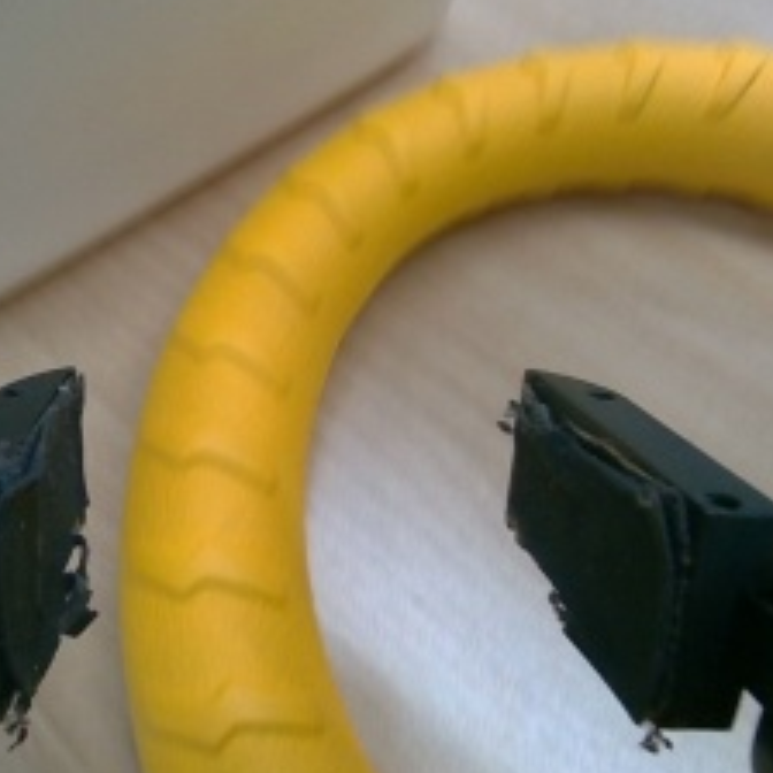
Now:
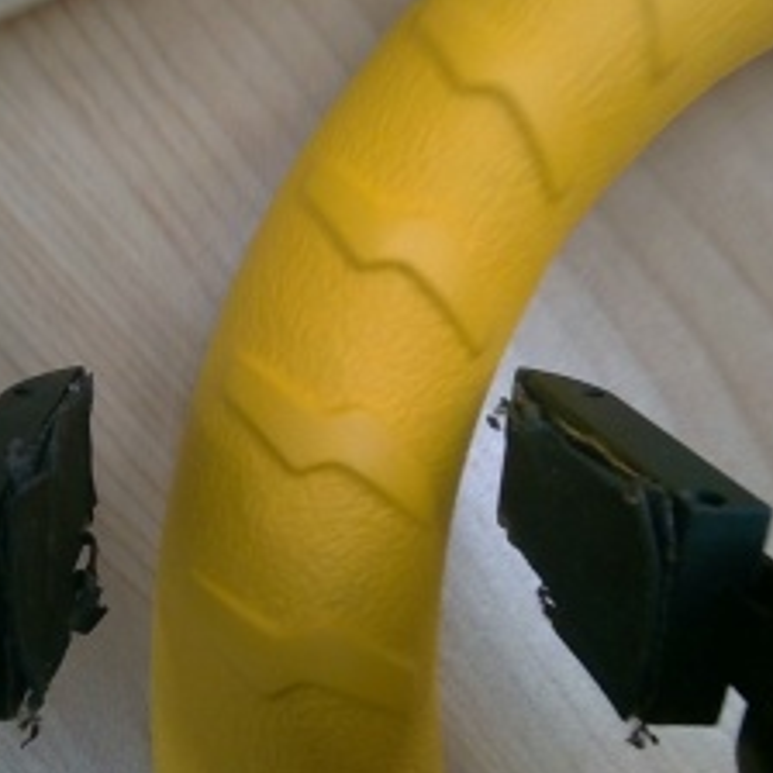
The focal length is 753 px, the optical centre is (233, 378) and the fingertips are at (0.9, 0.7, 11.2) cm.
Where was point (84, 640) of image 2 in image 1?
[74, 644]
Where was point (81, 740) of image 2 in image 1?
[82, 764]
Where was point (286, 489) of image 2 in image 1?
[178, 475]
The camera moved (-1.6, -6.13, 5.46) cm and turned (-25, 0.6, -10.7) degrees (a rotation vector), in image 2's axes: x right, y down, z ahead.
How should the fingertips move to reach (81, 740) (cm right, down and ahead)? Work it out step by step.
In image 1: (82, 764)
Lens distortion: small
Without the rotation = (82, 764) rotated by (25, -0.6, 10.7) degrees = (56, 377)
Shift in y = 377 - 740 = -363 px
Pixels from centre = 377 - 378 = -1 px
Depth = (focal length * move down - pixels from centre * move ahead) / shift = (753 * (-6.13) - (-1) * 5.46) / (-363) = (-4615.89 - (-5.46)) / (-363) = -4610.43 / (-363) = 12.7 cm
Right of the camera = (x - centre x) * depth / focal length = (81 - 233) * 12.7 / 753 = -2.6 cm
Down from the camera = (y - centre y) * depth / focal length = (740 - 378) * 12.7 / 753 = 6.1 cm
Offset = (right, down, depth) - fingertips = (-2.6, 6.1, 12.7) - (0.9, 0.7, 11.2) = (-3.5, 5.4, 1.5) cm
Between the fingers? no
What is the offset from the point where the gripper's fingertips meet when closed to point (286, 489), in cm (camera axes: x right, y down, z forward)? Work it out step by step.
In image 1: (178, 475)
Lens distortion: small
Without the rotation = (178, 475) rotated by (25, -0.6, 10.7) degrees = (182, 127)
Shift in y = 127 - 489 = -362 px
Pixels from centre = 127 - 378 = -251 px
Depth = (focal length * move down - pixels from centre * move ahead) / shift = (753 * (-6.13) - (-251) * 5.46) / (-362) = (-4615.89 - (-1370.46)) / (-362) = -3245.43 / (-362) = 9.0 cm
Right of the camera = (x - centre x) * depth / focal length = (286 - 233) * 9.0 / 753 = 0.6 cm
Down from the camera = (y - centre y) * depth / focal length = (489 - 378) * 9.0 / 753 = 1.3 cm
Offset = (right, down, depth) - fingertips = (0.6, 1.3, 9.0) - (0.9, 0.7, 11.2) = (-0.3, 0.6, -2.2) cm
Between the fingers? yes
